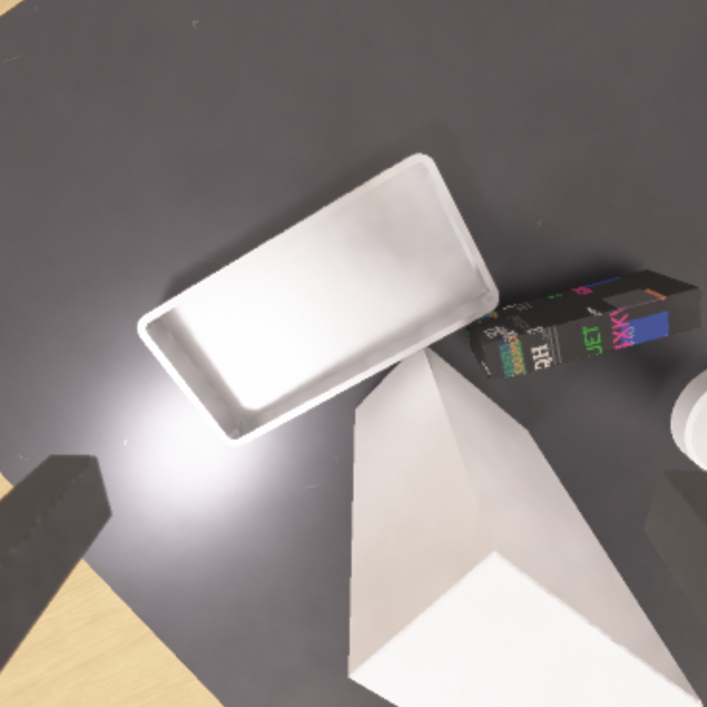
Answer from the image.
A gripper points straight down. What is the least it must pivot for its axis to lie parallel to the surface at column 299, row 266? approximately 90 deg
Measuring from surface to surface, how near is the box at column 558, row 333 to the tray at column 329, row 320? approximately 0.6 centimeters
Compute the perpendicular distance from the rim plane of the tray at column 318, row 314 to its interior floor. approximately 2.4 centimeters
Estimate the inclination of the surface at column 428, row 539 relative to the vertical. approximately 0 deg
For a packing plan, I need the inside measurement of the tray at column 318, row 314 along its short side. approximately 9.9 centimeters
